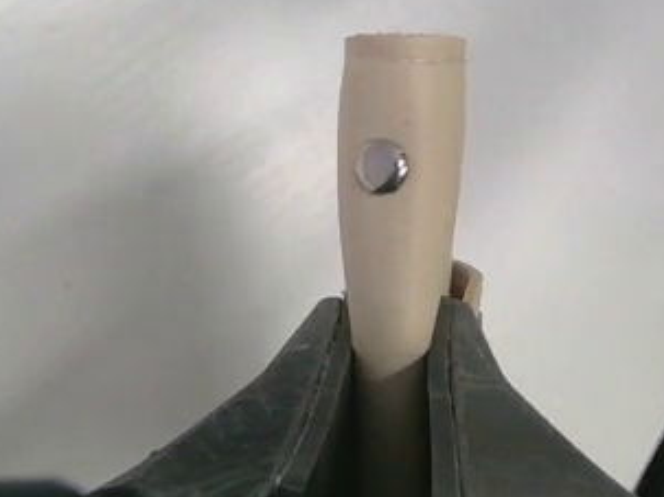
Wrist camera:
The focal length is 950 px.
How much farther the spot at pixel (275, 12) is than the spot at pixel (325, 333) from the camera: fourteen centimetres.
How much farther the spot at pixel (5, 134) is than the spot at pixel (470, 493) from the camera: thirteen centimetres.
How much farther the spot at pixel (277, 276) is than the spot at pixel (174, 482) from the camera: seventeen centimetres.
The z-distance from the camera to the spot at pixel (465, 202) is thirty centimetres.
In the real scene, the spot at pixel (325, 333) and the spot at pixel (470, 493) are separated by five centimetres, point to point.
